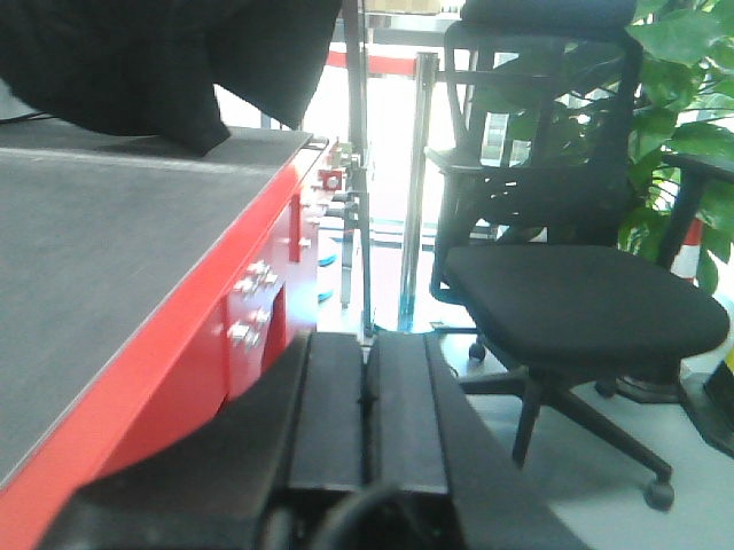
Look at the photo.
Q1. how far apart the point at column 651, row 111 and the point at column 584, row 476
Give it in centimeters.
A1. About 88.4cm apart.

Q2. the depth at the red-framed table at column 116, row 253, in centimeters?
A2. Roughly 45.5cm from the viewpoint.

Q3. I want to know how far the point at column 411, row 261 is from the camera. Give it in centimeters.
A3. I'd say 169.5cm.

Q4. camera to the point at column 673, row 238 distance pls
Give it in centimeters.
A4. Close to 128.3cm.

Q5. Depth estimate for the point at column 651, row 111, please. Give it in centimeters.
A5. It's about 139.2cm away.

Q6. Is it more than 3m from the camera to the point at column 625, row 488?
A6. nope

